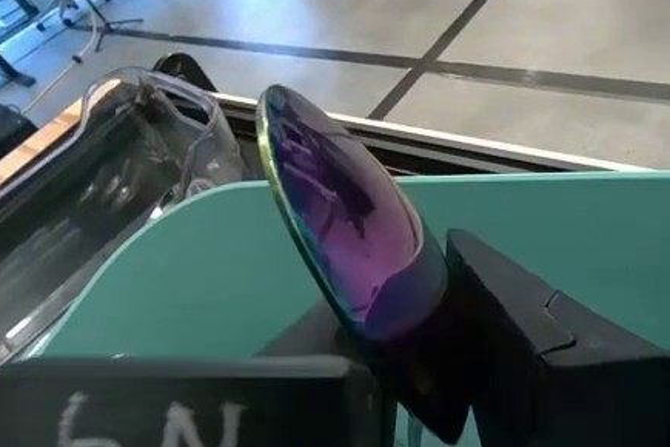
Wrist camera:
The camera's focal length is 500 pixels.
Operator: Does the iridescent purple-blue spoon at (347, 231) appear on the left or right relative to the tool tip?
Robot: Left
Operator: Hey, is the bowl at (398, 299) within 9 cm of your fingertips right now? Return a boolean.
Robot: True
